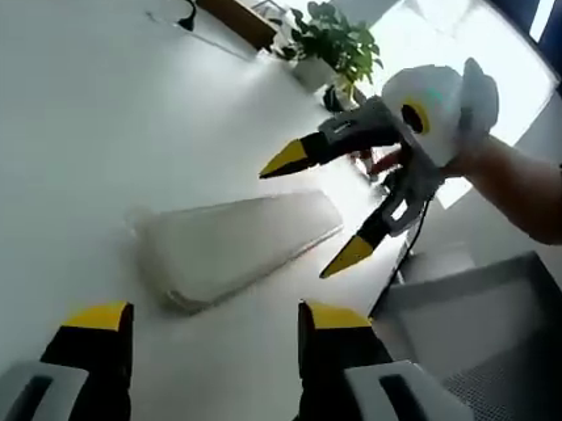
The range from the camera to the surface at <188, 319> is 5.9 inches.
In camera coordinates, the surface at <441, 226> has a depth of 81.9 inches.
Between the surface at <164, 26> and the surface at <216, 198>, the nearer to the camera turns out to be the surface at <216, 198>.
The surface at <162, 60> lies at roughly 11.8 inches from the camera.
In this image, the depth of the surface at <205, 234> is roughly 6.8 inches.
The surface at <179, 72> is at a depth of 12.3 inches.
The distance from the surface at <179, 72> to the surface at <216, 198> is 8.1 inches.
